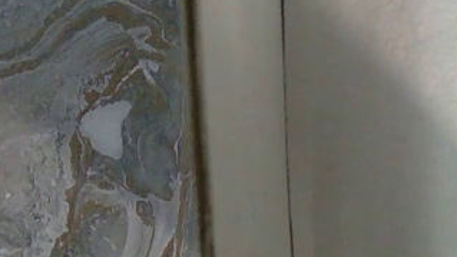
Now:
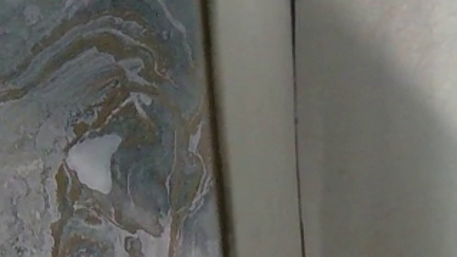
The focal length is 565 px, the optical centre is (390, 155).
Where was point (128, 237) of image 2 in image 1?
[139, 201]
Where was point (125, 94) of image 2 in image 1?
[134, 61]
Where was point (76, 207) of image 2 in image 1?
[90, 173]
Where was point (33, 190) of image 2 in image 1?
[49, 157]
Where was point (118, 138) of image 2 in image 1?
[128, 105]
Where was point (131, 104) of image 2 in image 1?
[139, 71]
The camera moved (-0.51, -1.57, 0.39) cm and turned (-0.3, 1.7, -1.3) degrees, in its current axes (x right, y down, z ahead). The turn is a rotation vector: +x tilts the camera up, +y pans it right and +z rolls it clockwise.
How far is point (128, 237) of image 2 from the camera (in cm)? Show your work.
In image 1: (139, 201)
Lens distortion: small
Without the rotation = (139, 201) rotated by (0.3, -1.7, 1.3) degrees = (118, 193)
Shift in y = 193 − 237 = -44 px
Pixels from centre = 193 − 155 = 38 px
Depth = (focal length × move down − pixels from centre × move ahead) ÷ shift = (565 × (-1.57) − 38 × 0.39) ÷ (-44) = (-887.05 − 14.82) ÷ (-44) = -901.87 ÷ (-44) = 20.5 cm
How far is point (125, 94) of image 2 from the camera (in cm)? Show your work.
In image 1: (134, 61)
Lens distortion: small
Without the rotation = (134, 61) rotated by (0.3, -1.7, 1.3) degrees = (116, 51)
Shift in y = 51 − 94 = -43 px
Pixels from centre = 51 − 155 = -104 px
Depth = (focal length × move down − pixels from centre × move ahead) ÷ shift = (565 × (-1.57) − (-104) × 0.39) ÷ (-43) = (-887.05 − (-40.56)) ÷ (-43) = -846.49 ÷ (-43) = 19.7 cm
